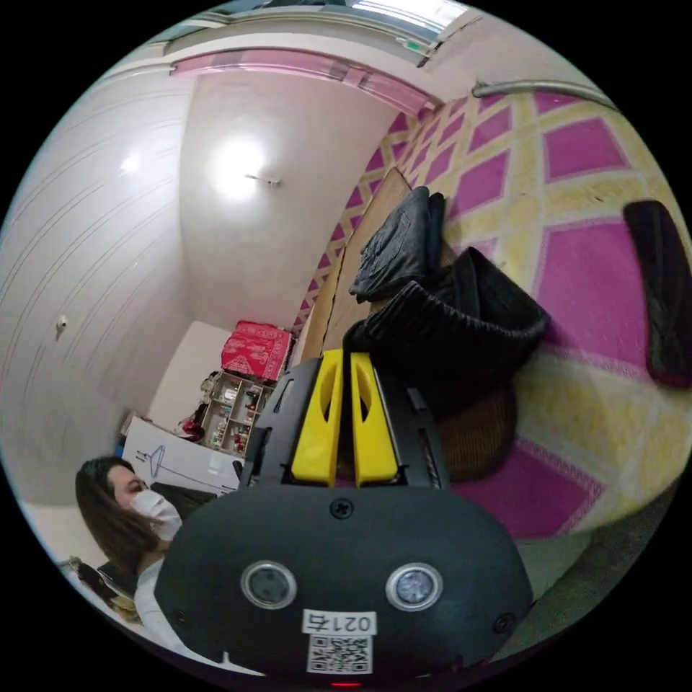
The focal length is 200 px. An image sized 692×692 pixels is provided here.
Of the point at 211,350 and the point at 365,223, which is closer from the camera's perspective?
the point at 365,223

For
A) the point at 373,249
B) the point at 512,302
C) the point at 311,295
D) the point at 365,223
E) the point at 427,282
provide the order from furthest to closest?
the point at 311,295, the point at 365,223, the point at 373,249, the point at 427,282, the point at 512,302

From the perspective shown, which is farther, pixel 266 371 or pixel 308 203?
pixel 266 371

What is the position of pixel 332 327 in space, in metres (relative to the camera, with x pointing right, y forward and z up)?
(-0.089, 1.203, 0.146)

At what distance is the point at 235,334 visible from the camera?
3.17m

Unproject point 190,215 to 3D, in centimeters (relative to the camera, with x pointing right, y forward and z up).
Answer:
(-190.7, 170.0, 165.3)

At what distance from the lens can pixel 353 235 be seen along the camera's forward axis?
69.87 inches

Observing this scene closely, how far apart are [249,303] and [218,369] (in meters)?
1.31

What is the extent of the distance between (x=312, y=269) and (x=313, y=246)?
317 millimetres

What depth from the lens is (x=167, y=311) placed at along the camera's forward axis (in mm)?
2368

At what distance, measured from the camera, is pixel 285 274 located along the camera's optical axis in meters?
2.46

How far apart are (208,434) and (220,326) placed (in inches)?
79.11

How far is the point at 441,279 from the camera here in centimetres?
34.6

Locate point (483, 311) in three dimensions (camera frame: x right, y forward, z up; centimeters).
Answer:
(19.1, 24.8, 5.8)

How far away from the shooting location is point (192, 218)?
1725 millimetres

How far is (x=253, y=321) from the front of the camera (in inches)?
129.85

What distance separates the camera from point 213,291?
274.5 centimetres

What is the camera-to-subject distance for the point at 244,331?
3216 millimetres

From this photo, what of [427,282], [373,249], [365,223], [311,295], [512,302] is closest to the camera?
[512,302]

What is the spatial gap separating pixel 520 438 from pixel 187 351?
13.713 ft

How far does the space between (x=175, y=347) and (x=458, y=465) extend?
4.18 metres

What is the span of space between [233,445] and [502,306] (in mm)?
3543

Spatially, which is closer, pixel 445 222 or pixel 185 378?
pixel 445 222
